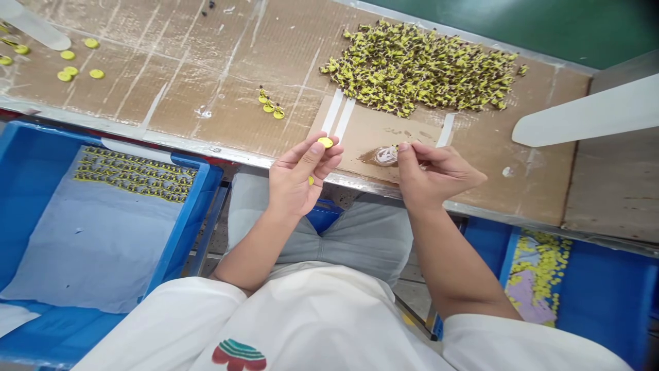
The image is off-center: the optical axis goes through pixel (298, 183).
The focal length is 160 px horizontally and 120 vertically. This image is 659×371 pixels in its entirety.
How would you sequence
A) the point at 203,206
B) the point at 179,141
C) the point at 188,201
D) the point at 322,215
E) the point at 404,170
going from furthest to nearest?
the point at 322,215, the point at 203,206, the point at 188,201, the point at 179,141, the point at 404,170

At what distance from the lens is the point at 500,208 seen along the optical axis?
287 mm

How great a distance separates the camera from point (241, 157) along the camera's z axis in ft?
0.856

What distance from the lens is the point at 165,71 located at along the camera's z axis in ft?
0.835

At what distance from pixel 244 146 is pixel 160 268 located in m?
0.397

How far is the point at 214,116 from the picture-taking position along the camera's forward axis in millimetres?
260

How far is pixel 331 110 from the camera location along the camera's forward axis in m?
0.269

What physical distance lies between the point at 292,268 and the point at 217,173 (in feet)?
1.215

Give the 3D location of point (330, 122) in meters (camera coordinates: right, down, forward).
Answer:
(0.053, -0.136, 0.269)

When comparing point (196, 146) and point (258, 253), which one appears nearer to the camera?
point (258, 253)

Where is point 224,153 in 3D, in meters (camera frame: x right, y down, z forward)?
(-0.119, -0.066, 0.260)

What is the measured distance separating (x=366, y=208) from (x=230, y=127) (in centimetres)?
38.9

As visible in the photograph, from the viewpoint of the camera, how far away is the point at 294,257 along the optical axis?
1.168ft

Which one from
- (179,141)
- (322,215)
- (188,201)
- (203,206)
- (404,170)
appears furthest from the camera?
(322,215)

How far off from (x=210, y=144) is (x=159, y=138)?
79 millimetres

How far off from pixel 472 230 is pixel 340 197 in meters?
0.575

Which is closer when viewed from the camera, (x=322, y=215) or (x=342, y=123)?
(x=342, y=123)

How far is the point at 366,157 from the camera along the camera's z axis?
27.1cm

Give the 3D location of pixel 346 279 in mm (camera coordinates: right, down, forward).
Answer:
(86, 225, 288)

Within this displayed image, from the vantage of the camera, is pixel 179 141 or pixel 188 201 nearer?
pixel 179 141

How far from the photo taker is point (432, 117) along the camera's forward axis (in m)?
0.286

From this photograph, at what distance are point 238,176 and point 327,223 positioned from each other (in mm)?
387

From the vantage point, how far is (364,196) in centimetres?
47.7
